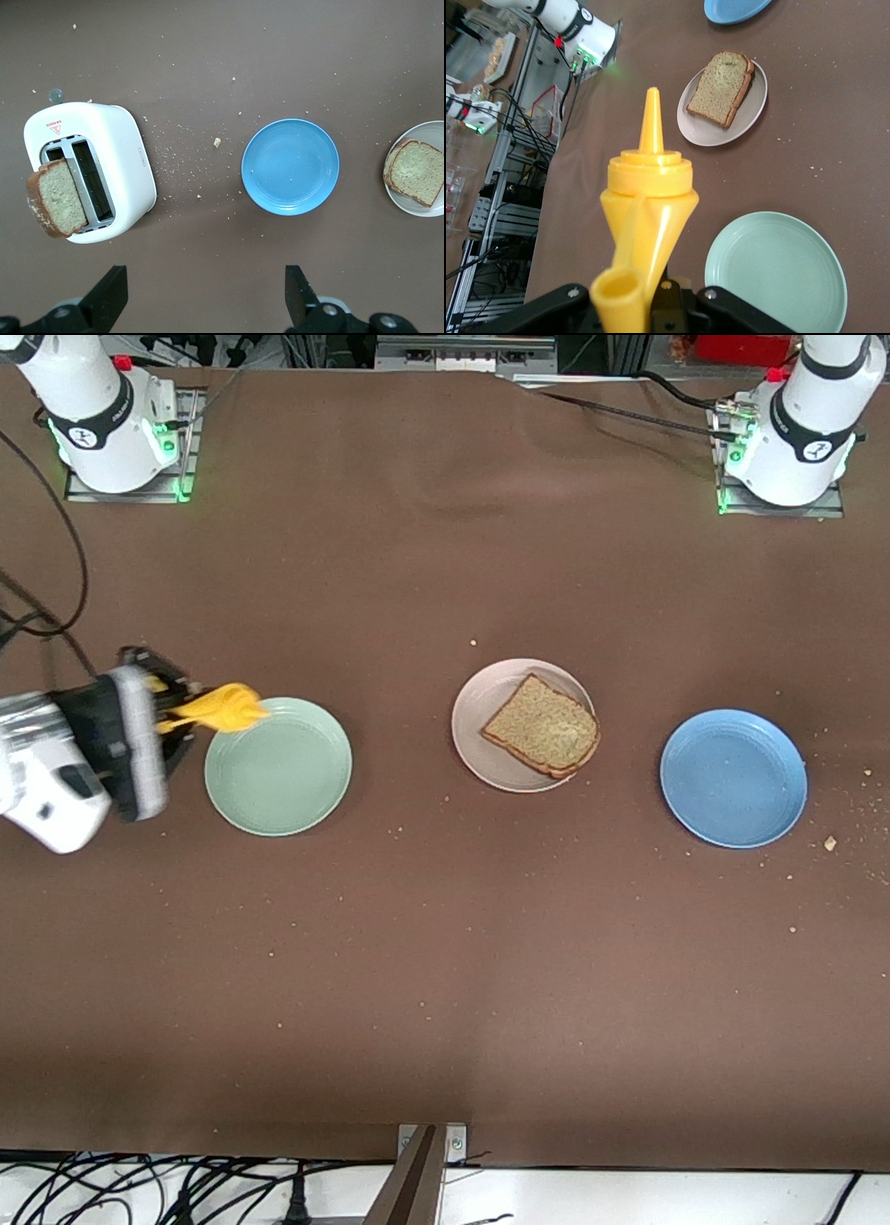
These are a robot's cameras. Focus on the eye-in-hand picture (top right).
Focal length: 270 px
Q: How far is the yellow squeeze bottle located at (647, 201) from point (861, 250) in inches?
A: 14 inches
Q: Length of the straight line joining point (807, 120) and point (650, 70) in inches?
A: 18 inches
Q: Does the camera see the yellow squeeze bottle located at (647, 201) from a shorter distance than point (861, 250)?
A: yes
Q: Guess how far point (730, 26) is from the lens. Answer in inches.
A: 24 inches
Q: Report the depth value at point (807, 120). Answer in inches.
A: 18 inches
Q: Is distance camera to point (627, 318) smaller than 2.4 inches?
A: no
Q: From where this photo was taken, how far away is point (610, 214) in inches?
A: 5 inches
